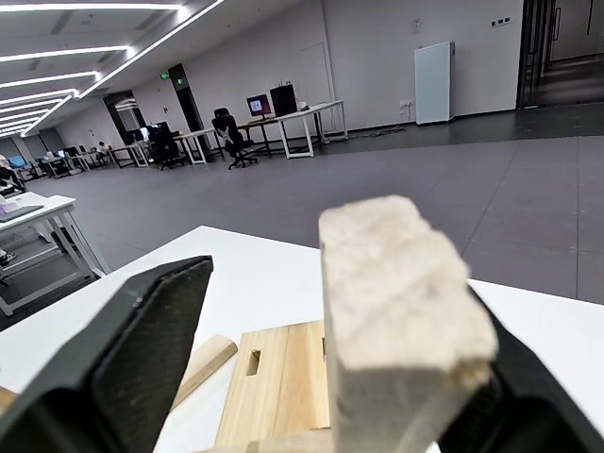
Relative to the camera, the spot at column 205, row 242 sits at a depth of 71 cm.
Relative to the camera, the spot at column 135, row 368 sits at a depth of 6 cm.
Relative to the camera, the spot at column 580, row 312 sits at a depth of 31 cm.
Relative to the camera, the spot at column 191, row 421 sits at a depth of 30 cm.
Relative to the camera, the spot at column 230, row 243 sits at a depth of 67 cm.
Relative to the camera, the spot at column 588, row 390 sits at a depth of 24 cm.
